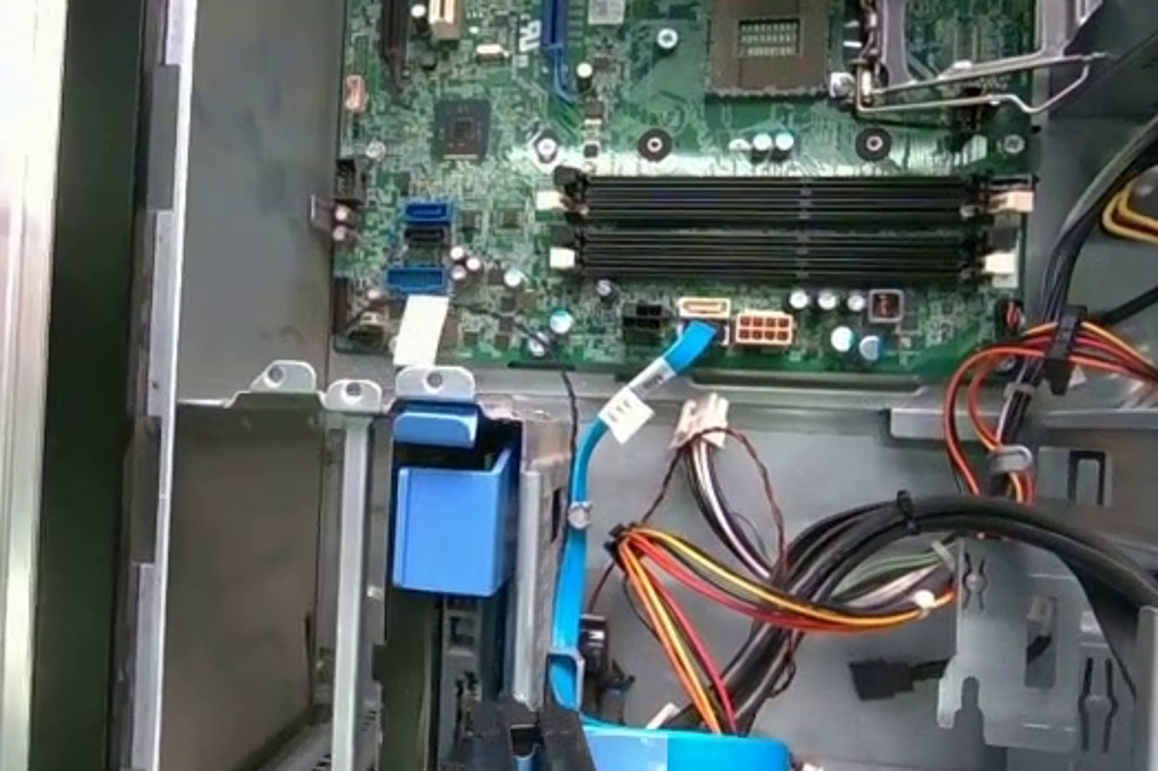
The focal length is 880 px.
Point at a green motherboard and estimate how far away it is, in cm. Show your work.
Pixel: (681, 107)
Opposite edges: (344, 106), (1028, 123)
Apparent span = √((1028 − 344)² + (123 − 106)²) = 684 px
Real span ≈ 24.1 cm
Distance = focal length × real span ÷ apparent span = 880 × 24.1 ÷ 684 = 31.0 cm
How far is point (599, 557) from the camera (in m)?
0.327
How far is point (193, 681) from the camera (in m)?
0.242
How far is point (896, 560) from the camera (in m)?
0.292
